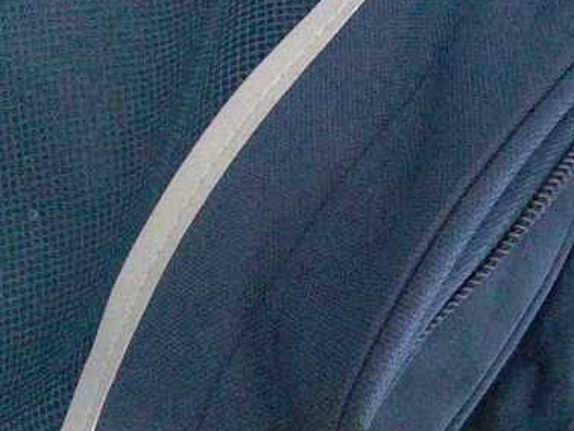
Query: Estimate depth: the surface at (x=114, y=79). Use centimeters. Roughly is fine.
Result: Around 15 centimeters.
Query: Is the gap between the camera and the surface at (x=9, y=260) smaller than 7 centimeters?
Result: No.
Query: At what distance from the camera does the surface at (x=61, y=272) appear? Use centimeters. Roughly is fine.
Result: Around 14 centimeters.
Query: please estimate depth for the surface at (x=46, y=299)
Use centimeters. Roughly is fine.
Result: Around 14 centimeters.
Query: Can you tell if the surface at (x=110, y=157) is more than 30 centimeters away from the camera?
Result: No.
